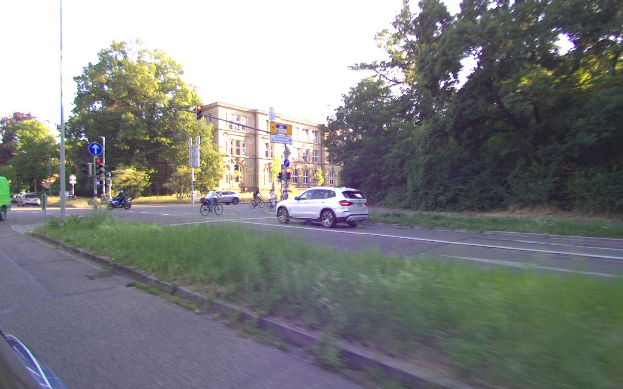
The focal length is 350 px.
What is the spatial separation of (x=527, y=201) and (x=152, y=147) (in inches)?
2094

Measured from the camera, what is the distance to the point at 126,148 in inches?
2053

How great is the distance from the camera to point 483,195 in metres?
20.4

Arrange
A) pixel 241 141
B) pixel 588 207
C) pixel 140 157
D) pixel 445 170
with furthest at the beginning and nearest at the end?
pixel 241 141
pixel 140 157
pixel 445 170
pixel 588 207

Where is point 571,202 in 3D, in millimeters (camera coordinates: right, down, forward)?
(12052, 357, 16114)

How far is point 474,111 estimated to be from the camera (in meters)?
15.9

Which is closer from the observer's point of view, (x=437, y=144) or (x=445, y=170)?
(x=437, y=144)

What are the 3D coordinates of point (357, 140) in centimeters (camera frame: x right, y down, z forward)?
(341, -388, 2565)

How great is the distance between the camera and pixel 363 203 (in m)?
14.3

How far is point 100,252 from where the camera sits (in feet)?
26.4

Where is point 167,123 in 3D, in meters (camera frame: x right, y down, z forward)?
(-22.09, -10.58, 53.04)

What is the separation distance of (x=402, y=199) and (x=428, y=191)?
2.24m

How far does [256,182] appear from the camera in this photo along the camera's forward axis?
214ft

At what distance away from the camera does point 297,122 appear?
7364cm

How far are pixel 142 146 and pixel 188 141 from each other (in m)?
16.3

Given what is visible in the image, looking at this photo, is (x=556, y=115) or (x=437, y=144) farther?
(x=437, y=144)

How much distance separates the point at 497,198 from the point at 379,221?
9.24 meters

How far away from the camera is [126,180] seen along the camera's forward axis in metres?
43.7

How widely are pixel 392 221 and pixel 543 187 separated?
731 centimetres

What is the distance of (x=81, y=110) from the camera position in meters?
52.1

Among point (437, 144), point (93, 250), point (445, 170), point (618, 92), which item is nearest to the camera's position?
point (93, 250)

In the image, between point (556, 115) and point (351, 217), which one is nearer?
point (351, 217)

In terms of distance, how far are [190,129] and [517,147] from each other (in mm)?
47350
